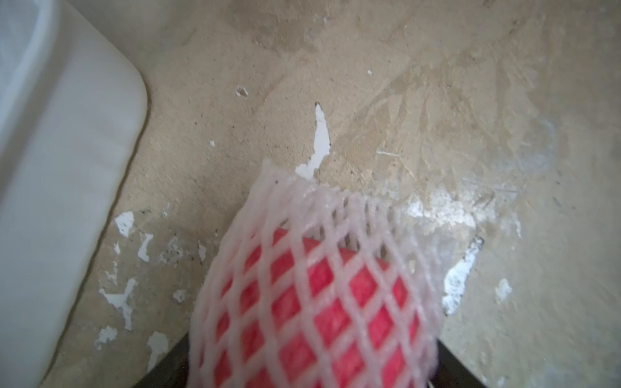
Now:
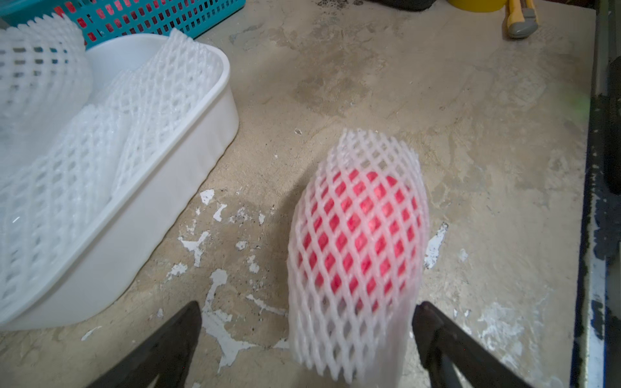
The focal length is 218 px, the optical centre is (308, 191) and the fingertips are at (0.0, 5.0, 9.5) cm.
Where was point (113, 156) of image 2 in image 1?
out of view
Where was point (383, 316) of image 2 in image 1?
out of view
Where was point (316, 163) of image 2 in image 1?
[271, 151]
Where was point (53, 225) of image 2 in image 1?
out of view
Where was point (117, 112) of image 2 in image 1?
out of view
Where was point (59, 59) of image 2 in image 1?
out of view
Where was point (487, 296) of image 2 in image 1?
[537, 353]
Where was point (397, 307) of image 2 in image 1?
out of view
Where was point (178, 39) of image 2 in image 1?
out of view
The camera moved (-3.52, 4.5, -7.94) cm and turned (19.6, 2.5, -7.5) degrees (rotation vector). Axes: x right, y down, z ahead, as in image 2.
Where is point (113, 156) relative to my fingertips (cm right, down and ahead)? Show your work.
Match in image 1: out of view, so can't triangulate
Depth by eye ≈ 15.4 cm
Right of the camera ≈ -13.9 cm
Down from the camera ≈ -2.3 cm
Offset = (right, down, depth) - fingertips = (-13.9, -2.3, 15.4) - (0.0, 5.0, 9.5) = (-13.9, -7.3, 5.9) cm
Between the fingers? no
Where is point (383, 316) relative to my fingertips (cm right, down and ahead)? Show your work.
Match in image 1: out of view, so can't triangulate
Depth by eye ≈ 9.6 cm
Right of the camera ≈ 3.3 cm
Down from the camera ≈ 5.2 cm
Offset = (right, down, depth) - fingertips = (3.3, 5.2, 9.6) - (0.0, 5.0, 9.5) = (3.3, 0.2, 0.1) cm
Between the fingers? maybe
